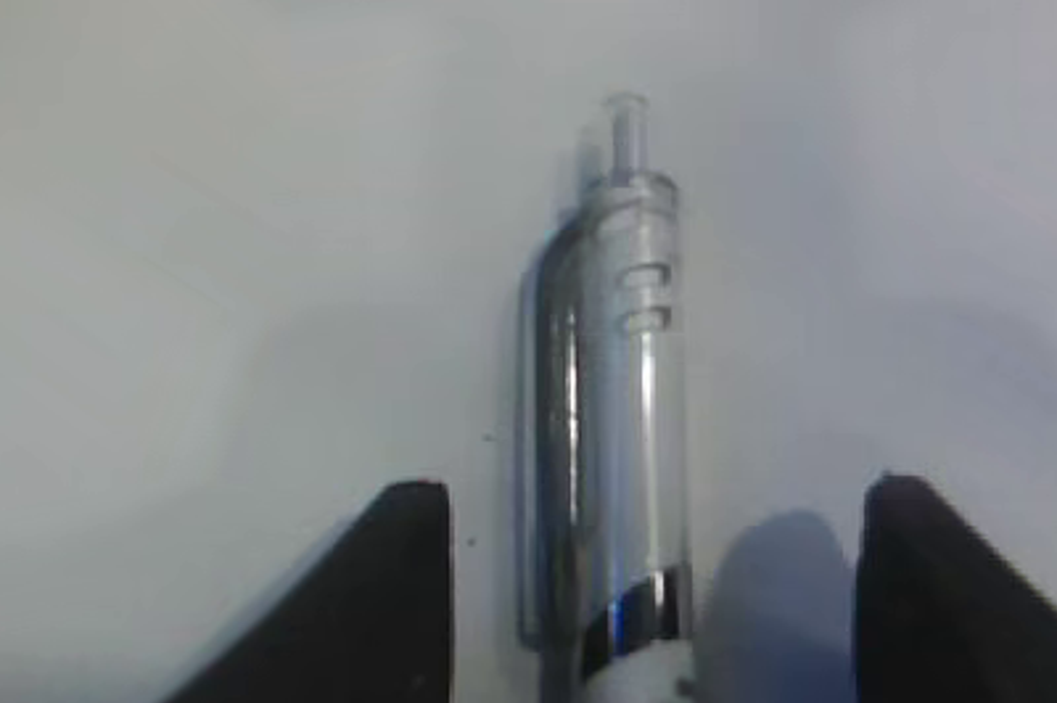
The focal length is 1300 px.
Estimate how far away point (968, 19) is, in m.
0.160
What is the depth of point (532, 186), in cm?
14.9
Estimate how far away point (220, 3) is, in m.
0.161
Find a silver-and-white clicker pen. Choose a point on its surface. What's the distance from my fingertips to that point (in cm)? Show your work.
Where the fingertips would meet: at (655, 570), depth: about 12.0 cm
Silver-and-white clicker pen: at (614, 582), depth: about 11.9 cm
Ahead = object depth - fingertip depth = 11.9 - 12.0 = -0.1 cm
Right of the fingertips: about -0.4 cm
Down from the fingertips: about 0.1 cm
Distance = sqrt(ahead^2 + right^2 + down^2) = sqrt((-0.1)^2 + (-0.4)^2 + 0.1^2) = 0.4 cm
